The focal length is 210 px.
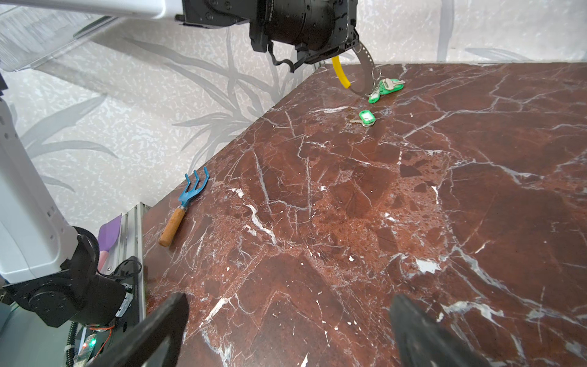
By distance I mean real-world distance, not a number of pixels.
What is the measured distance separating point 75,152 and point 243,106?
1.456 feet

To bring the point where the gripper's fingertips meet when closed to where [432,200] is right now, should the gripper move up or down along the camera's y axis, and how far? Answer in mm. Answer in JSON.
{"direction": "up", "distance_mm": 33}

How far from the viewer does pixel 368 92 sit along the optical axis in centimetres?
45.4

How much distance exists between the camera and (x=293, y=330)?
0.771 feet

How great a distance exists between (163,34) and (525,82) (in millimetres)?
716

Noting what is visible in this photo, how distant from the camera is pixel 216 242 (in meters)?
0.375

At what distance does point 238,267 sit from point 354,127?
325 mm

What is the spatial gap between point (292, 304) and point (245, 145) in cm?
40.6

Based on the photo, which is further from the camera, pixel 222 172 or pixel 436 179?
pixel 222 172

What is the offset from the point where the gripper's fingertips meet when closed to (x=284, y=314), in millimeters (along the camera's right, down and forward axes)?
(-1, 96, 155)

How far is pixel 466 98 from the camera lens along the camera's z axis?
339 millimetres

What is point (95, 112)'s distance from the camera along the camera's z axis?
1.621ft

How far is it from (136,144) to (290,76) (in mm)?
518

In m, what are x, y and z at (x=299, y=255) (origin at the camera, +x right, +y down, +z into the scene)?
(0.019, 0.092, 0.290)

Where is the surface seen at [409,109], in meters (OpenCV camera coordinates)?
(0.228, -0.131, 0.380)

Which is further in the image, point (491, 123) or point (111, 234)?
point (111, 234)

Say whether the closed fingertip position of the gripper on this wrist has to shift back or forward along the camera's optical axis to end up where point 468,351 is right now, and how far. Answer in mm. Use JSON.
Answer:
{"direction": "back", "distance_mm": 33}

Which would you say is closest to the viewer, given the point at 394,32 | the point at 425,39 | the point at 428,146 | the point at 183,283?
the point at 428,146

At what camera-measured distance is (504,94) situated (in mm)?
313

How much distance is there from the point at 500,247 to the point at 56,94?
2.595 ft

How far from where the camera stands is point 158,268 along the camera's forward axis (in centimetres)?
40.0

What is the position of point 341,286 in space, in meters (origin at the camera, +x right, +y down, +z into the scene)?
(0.065, 0.111, 0.242)

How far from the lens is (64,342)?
1.233ft

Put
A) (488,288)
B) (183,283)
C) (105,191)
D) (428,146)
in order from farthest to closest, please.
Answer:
1. (105,191)
2. (183,283)
3. (428,146)
4. (488,288)

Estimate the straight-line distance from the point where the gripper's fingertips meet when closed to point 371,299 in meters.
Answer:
0.170

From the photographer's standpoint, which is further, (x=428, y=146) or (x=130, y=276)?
(x=130, y=276)

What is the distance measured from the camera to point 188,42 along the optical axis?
1.765 feet
